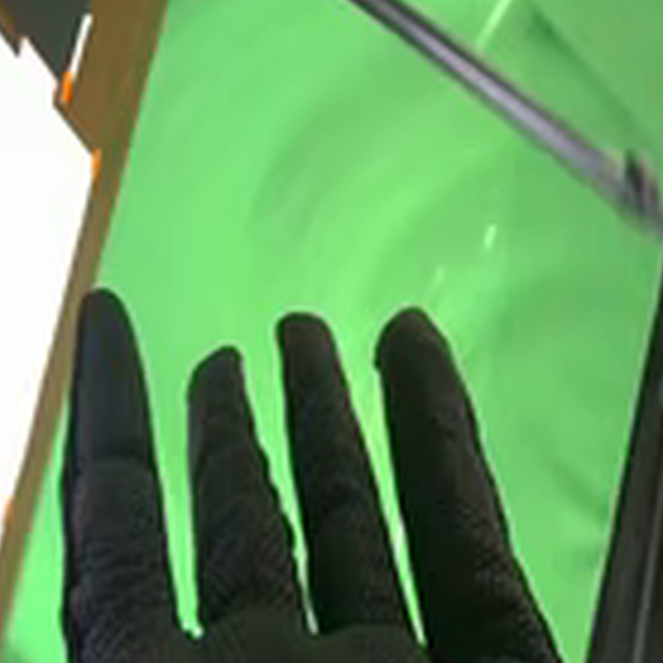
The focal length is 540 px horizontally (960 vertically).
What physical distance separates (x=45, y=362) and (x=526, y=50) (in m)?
1.23

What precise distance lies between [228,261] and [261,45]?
0.955 ft

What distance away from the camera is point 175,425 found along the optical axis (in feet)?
3.80

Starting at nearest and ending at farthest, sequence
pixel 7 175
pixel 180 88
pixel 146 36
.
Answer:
pixel 7 175, pixel 146 36, pixel 180 88

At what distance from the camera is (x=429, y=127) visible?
125.5 cm

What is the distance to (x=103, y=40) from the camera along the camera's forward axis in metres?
0.35

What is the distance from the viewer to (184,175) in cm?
116.6

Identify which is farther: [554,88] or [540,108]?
[554,88]

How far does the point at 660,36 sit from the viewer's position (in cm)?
135.7

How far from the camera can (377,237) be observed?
1205 mm

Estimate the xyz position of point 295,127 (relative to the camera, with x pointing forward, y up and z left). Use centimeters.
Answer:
(121.0, 25.8, 8.1)

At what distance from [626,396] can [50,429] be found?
4.015 feet

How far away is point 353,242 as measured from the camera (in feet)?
3.93

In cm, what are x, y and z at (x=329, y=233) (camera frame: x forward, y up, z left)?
(119.5, 12.3, 0.6)

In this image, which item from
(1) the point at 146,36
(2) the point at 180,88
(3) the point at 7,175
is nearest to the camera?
(3) the point at 7,175

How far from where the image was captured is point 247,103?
1.20m

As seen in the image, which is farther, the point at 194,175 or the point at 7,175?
the point at 194,175

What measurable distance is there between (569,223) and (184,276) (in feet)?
2.90

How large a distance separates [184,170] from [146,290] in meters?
0.17

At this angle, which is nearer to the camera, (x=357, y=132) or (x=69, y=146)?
(x=69, y=146)

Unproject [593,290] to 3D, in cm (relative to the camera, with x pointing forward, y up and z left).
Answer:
(126.3, 5.4, -60.9)

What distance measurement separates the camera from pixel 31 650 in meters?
1.16

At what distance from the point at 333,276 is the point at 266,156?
8.33 inches
